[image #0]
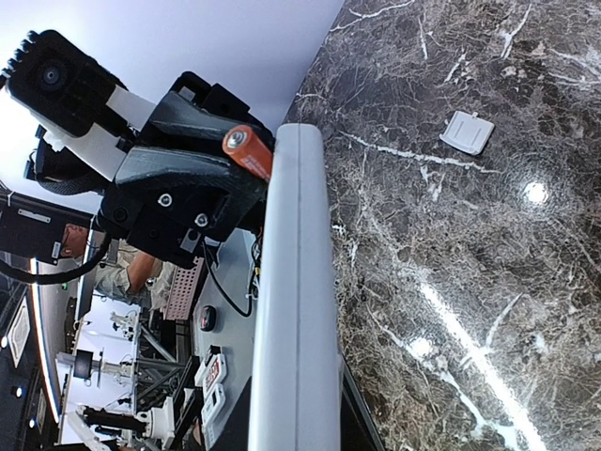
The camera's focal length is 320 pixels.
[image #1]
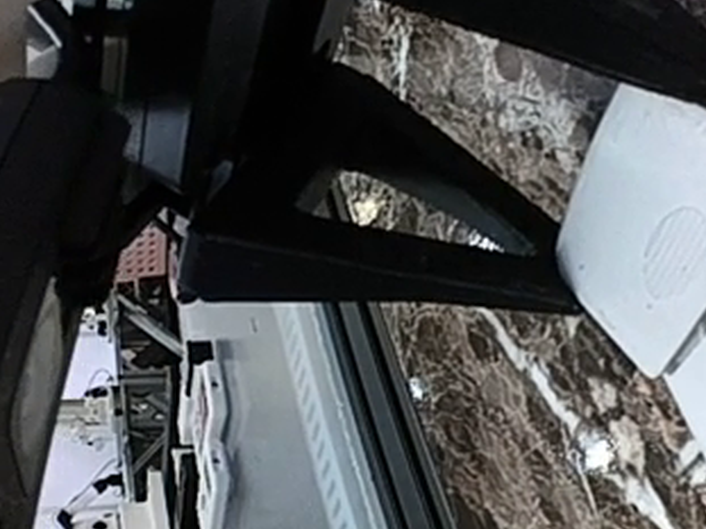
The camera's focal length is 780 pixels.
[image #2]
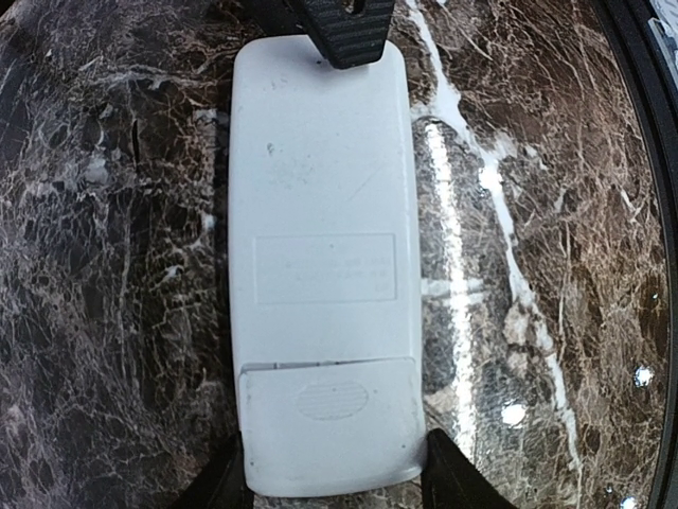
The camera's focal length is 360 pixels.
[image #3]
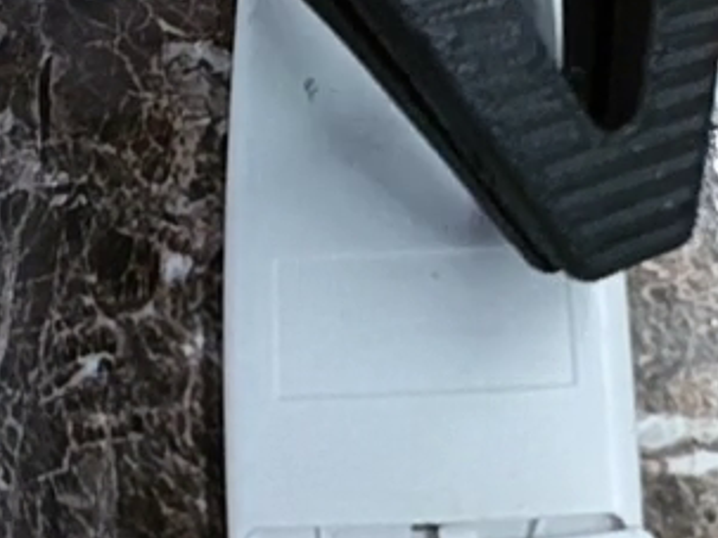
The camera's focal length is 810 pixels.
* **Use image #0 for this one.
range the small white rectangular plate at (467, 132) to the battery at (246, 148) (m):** 0.244
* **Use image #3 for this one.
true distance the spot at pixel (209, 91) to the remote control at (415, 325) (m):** 0.060
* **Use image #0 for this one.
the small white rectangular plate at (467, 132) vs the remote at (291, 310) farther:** small white rectangular plate
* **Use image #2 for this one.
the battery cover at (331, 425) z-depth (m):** 0.087
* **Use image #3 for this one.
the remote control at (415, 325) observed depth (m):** 0.102
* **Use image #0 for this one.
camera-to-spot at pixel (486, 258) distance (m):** 0.215
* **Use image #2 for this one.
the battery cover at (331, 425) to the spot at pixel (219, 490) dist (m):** 0.033
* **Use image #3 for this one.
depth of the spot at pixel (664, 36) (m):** 0.073
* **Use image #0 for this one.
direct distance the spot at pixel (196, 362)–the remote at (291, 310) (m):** 0.839
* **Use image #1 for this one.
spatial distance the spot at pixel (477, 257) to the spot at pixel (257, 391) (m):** 0.397
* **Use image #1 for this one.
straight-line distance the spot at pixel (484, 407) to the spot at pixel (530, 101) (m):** 0.091
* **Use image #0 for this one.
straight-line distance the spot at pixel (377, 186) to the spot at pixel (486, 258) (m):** 0.168
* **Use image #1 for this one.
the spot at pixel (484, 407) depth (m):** 0.228
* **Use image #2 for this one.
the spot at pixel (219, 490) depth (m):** 0.066
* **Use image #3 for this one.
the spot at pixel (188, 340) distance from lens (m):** 0.125
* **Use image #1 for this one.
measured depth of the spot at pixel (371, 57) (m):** 0.312
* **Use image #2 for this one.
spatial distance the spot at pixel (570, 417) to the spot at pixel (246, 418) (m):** 0.124
